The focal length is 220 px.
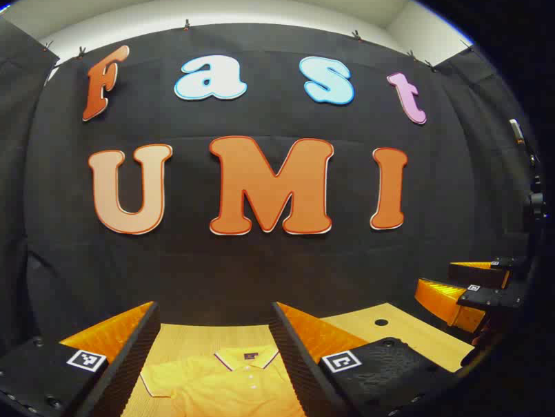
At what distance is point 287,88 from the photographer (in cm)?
67.1

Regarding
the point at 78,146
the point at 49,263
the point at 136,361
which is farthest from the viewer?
the point at 78,146

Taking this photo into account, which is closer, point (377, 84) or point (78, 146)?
point (78, 146)

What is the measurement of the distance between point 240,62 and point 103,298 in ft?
3.737

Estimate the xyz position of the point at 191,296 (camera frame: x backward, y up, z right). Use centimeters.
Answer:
(-63.8, -33.7, -26.9)

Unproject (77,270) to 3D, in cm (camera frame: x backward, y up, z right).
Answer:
(-51.6, -26.6, -69.3)

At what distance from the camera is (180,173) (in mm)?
616

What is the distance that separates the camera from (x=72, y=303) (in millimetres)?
474

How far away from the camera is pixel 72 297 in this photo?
0.477 metres

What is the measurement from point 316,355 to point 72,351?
0.368 feet

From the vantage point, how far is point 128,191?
0.587 meters

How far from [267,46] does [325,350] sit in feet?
3.176

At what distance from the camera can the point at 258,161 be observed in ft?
2.182

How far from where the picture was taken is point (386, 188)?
0.761m

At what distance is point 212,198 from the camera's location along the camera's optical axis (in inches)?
25.25

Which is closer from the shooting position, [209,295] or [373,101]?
[209,295]

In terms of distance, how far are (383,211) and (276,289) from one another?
500mm
